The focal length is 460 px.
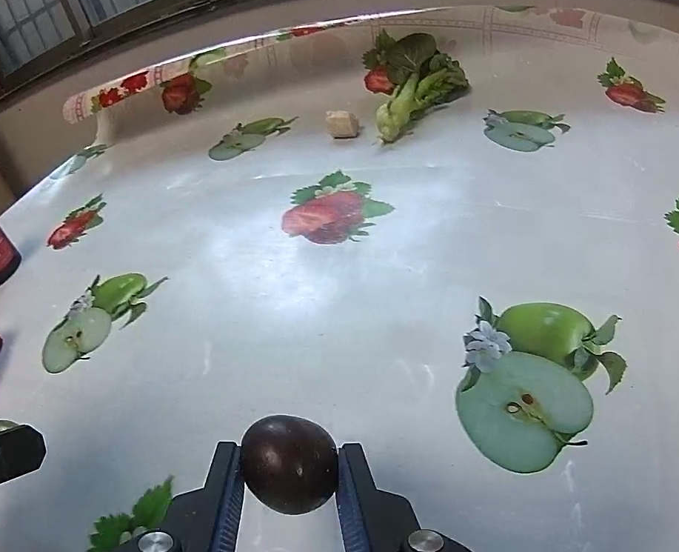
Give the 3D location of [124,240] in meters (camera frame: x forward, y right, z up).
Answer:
(0.346, -0.175, 0.033)

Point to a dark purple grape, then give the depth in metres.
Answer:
[289,464], 0.105 metres

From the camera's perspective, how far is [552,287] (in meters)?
0.220

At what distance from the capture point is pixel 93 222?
15.29 inches

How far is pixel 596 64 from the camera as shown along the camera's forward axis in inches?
16.42

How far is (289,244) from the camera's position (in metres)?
0.287

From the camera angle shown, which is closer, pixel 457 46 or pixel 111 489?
pixel 111 489

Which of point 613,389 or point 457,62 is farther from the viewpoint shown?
point 457,62

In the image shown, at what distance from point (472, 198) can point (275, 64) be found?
0.332m

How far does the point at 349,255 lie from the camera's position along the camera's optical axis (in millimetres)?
266

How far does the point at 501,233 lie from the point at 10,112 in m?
2.071

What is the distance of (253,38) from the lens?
1.444 feet

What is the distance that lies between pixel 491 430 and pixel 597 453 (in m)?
0.047

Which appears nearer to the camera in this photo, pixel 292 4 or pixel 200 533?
pixel 200 533

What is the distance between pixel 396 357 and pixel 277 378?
0.056 meters

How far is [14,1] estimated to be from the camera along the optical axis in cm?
137.4

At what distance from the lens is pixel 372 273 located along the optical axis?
0.251 metres

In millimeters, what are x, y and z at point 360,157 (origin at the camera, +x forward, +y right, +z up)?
(361, 19, 96)
